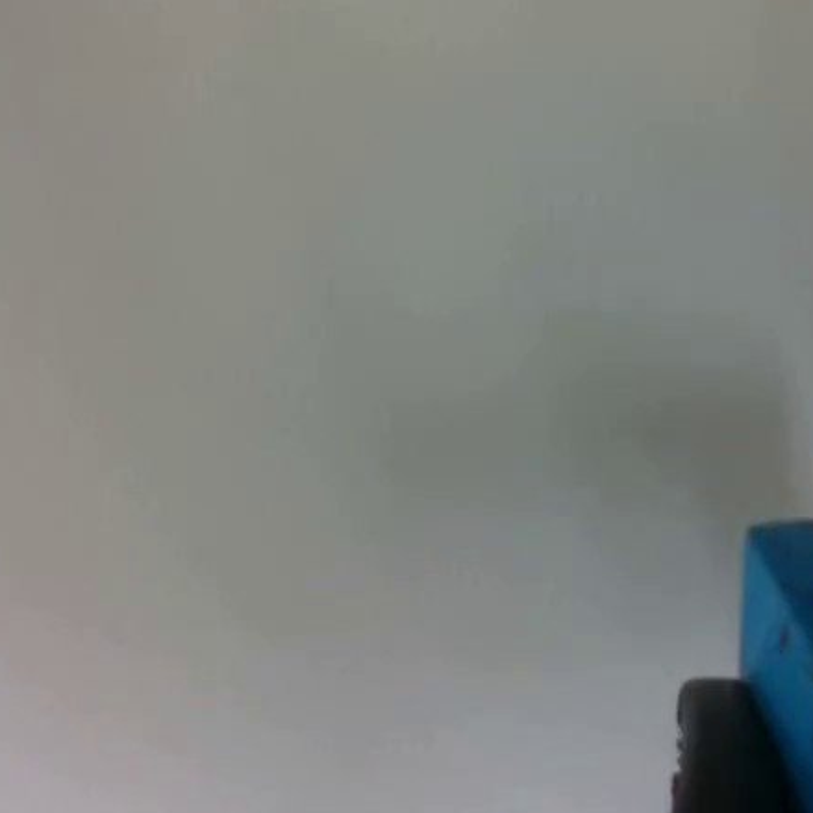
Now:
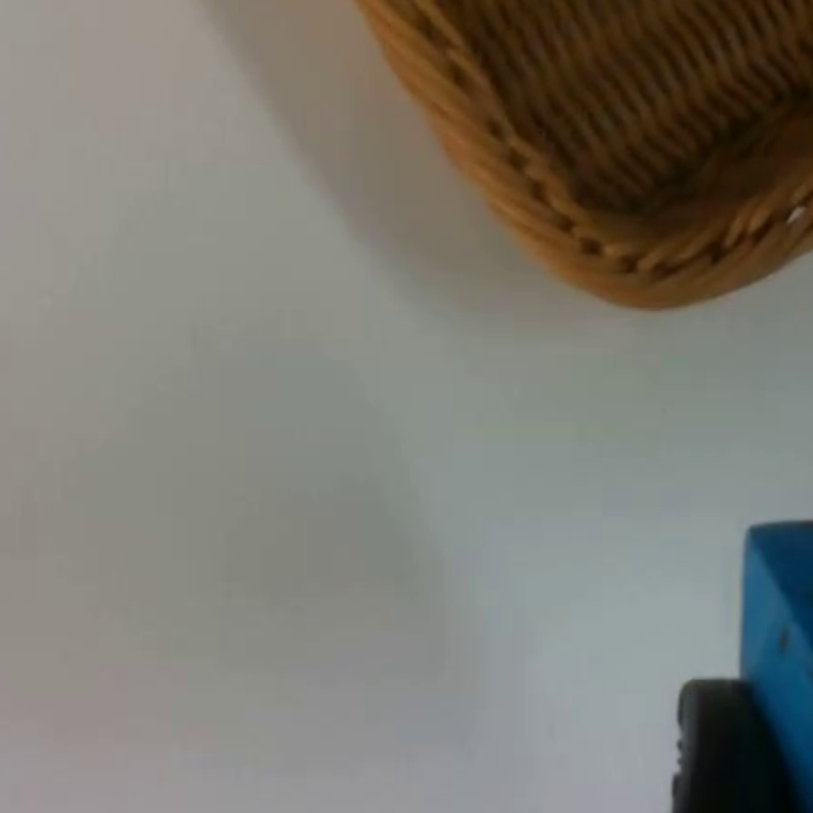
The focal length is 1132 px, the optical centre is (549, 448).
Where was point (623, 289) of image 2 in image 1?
out of view
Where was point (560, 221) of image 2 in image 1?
out of view
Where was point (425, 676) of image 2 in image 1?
[574, 446]
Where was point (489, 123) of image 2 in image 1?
out of view
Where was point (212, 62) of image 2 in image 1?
out of view
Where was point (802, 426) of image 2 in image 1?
out of view
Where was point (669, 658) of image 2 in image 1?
out of view
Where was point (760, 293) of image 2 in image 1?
out of view
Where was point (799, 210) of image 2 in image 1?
out of view
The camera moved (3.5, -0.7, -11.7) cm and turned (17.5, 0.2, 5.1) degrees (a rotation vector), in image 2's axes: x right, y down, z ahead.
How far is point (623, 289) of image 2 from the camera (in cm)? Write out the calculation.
Match in image 1: out of view, so can't triangulate
Depth ≈ 22.7 cm
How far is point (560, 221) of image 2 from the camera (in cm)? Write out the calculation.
Match in image 1: out of view, so can't triangulate
Depth ≈ 22.4 cm
